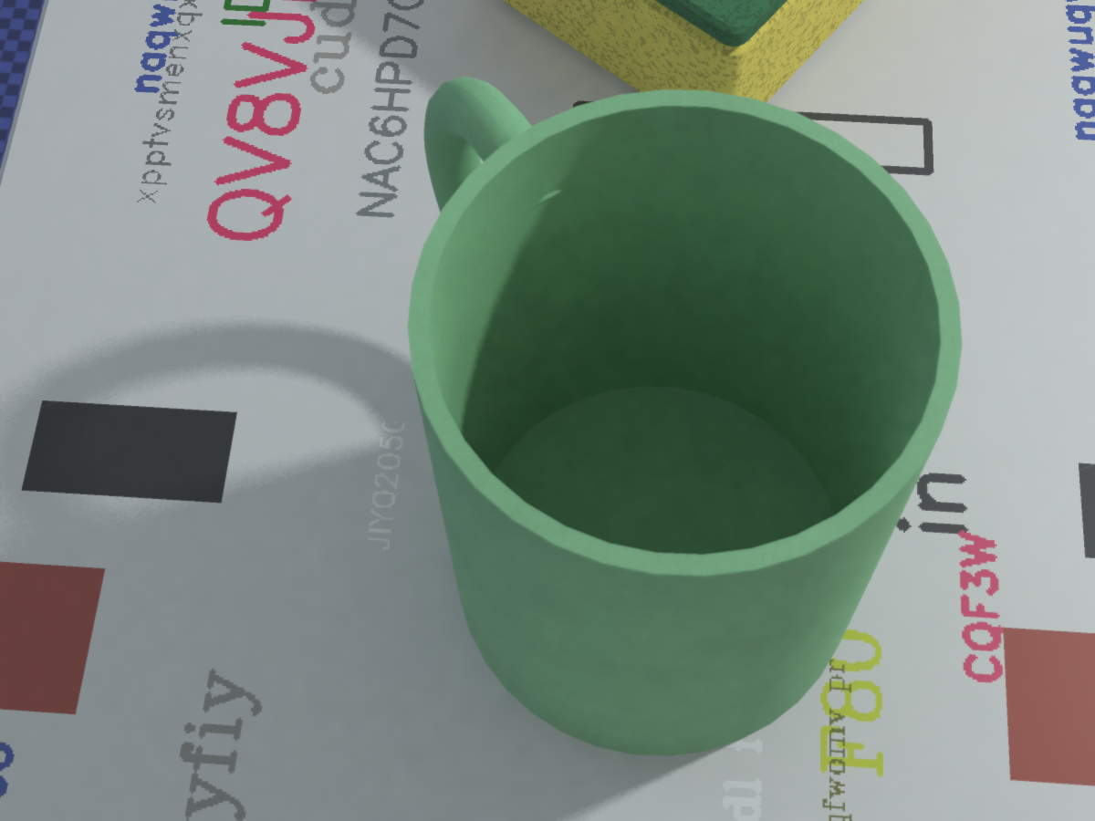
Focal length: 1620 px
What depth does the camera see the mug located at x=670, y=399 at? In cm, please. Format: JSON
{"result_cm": 33.3}

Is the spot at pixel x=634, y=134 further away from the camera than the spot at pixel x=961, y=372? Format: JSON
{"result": false}

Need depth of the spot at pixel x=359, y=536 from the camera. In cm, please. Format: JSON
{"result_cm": 32.6}

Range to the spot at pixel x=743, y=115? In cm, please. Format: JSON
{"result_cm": 24.7}

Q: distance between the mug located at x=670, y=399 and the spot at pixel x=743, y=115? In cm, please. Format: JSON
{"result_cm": 9.6}

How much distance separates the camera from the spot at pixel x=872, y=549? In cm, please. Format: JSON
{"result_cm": 24.0}

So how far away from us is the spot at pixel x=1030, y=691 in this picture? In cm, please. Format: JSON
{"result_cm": 30.9}

